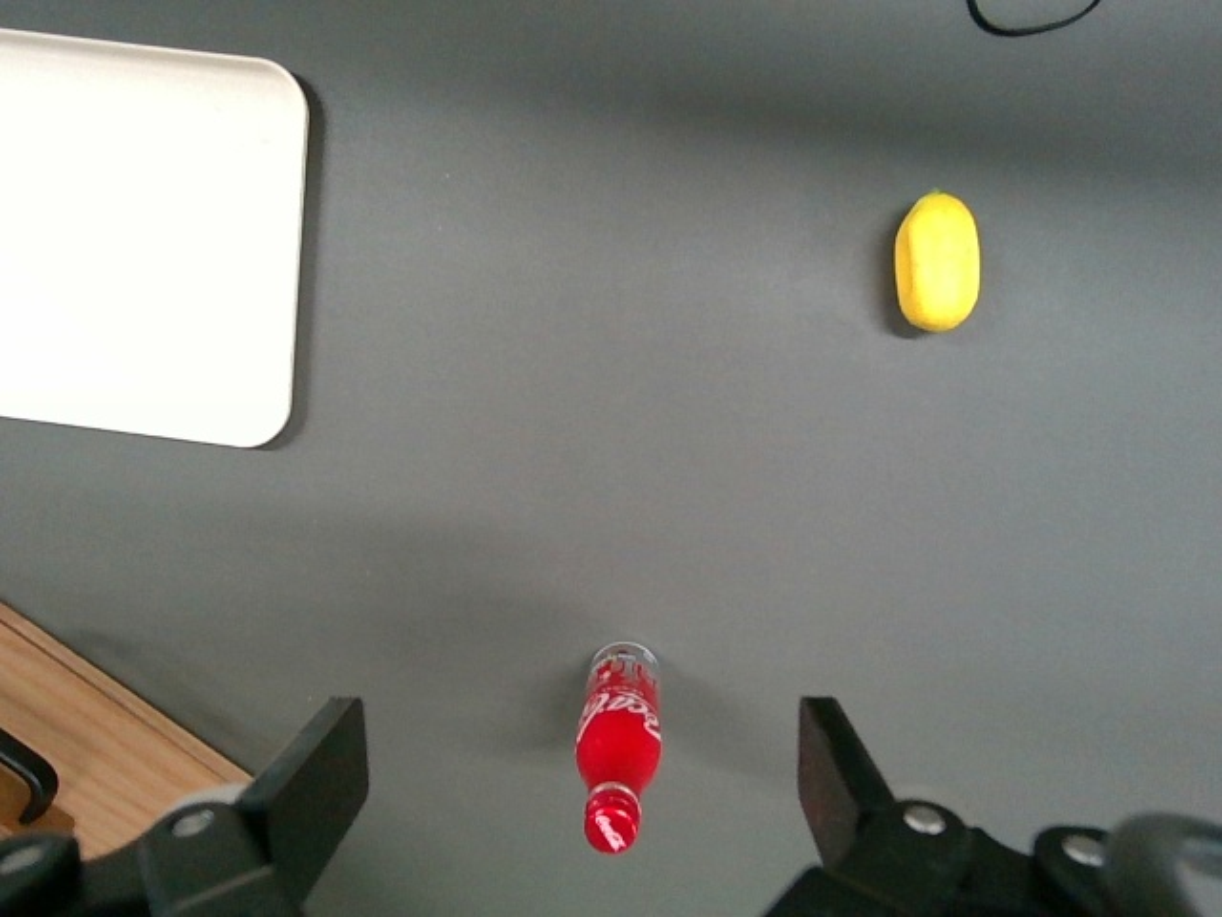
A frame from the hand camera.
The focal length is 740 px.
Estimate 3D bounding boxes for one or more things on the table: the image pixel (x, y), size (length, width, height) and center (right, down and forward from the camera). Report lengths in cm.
1. red coca-cola bottle: [619, 742]; [4.8, 4.4, 17.9]; [0.6, 16.5, 45.6] cm

